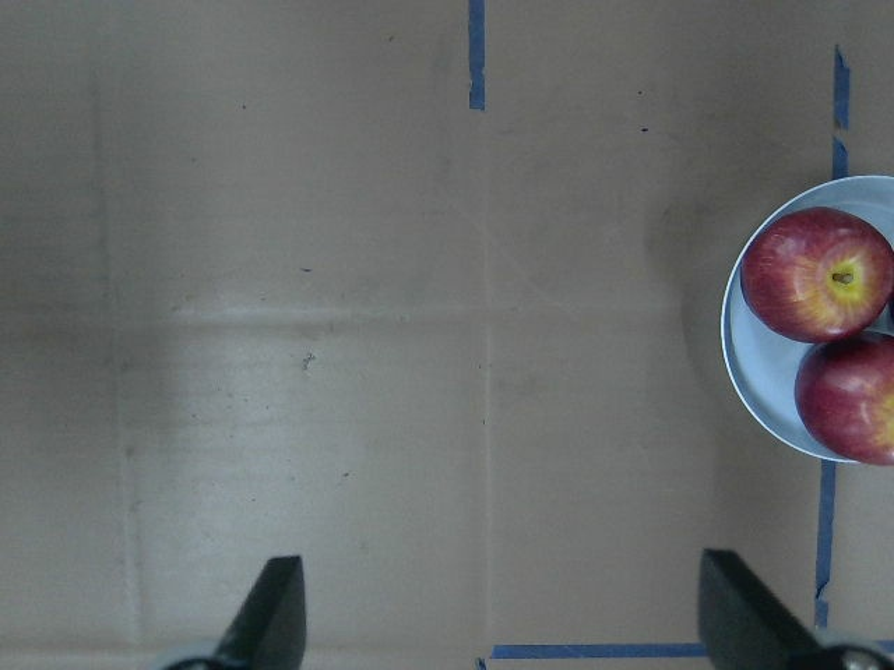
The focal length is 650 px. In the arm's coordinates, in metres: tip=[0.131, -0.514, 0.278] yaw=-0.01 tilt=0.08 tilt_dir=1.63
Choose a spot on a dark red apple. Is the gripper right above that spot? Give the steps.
Dark red apple: at (817, 268)
Where the gripper would land: (474, 411)
Error right in the picture ≈ 0.190 m
Error up in the picture ≈ 0.086 m
Picture right, in the arm's axes = (cos(yaw), sin(yaw)) = (cos(-0.01), sin(-0.01)) = (1.000, -0.010)
Picture up, in the arm's axes = (-sin(yaw), cos(yaw)) = (0.010, 1.000)
Move = error right × picture right + error up × picture up = 0.190 × (1.000, -0.010) + 0.086 × (0.010, 1.000) = (0.191, 0.084) m
New position = tip + move = (0.131, -0.514) + (0.191, 0.084) = (0.322, -0.430) m
Length of the move = √(0.191² + 0.084²) = 0.209 m
Lined up (within 0.02 m)? 0.209 ≥ 0.02, so no
